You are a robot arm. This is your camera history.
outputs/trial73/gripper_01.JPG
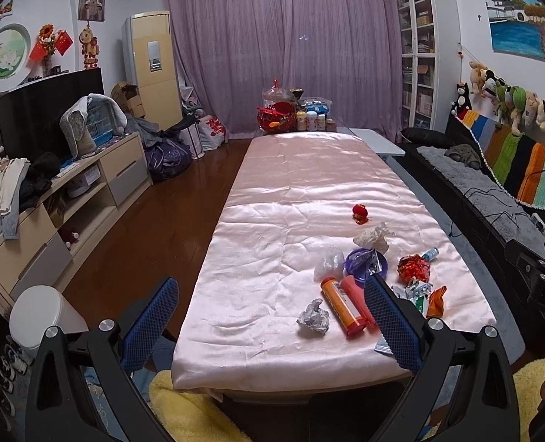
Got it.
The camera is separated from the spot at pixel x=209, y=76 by 207 centimetres.
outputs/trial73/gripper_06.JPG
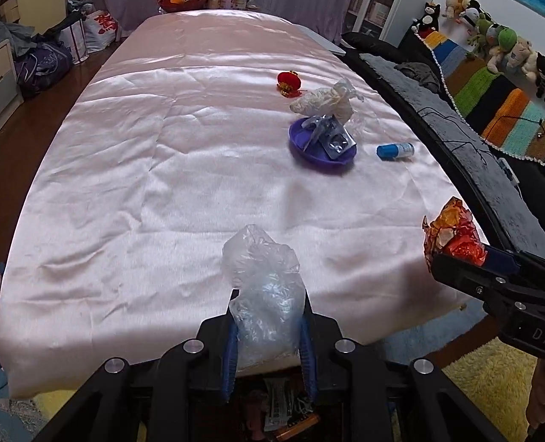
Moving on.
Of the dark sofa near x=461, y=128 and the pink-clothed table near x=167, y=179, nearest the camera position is the pink-clothed table.
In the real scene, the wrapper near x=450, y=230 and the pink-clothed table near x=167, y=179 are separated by 23 centimetres, point to point.
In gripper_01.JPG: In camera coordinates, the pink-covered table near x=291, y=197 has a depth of 59 centimetres.
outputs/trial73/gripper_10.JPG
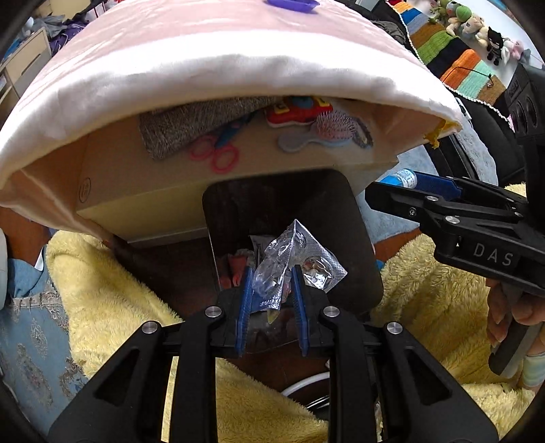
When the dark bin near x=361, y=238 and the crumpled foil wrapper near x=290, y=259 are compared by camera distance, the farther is the dark bin.
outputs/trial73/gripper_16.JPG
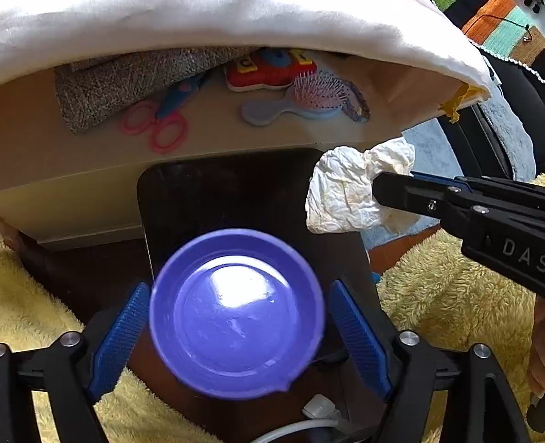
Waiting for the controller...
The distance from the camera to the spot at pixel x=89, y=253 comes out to 38 centimetres.
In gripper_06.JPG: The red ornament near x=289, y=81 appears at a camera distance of 34 centimetres.
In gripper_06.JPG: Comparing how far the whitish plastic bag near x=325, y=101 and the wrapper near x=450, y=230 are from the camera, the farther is the whitish plastic bag.
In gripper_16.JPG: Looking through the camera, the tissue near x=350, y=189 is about 15 centimetres away.
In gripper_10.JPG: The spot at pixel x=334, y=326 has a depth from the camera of 7 centimetres.
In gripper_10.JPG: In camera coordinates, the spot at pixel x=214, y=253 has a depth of 21 centimetres.
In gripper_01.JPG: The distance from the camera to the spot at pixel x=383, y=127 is 222 centimetres.
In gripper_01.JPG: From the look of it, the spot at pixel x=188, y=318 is 32 centimetres from the camera.
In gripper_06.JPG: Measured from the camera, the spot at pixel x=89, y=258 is 16 centimetres away.
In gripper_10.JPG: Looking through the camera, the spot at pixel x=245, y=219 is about 23 centimetres away.
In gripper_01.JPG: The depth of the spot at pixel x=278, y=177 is 69 centimetres.
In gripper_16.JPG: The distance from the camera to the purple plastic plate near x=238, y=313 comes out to 12 centimetres.
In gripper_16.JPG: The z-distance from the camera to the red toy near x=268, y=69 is 26 centimetres.
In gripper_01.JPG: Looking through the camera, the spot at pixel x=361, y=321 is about 27 centimetres away.
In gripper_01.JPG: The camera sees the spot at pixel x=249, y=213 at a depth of 54 centimetres.
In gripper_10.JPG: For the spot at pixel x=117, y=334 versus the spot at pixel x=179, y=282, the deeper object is the spot at pixel x=179, y=282.
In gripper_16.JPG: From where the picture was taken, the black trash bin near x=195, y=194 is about 22 centimetres away.
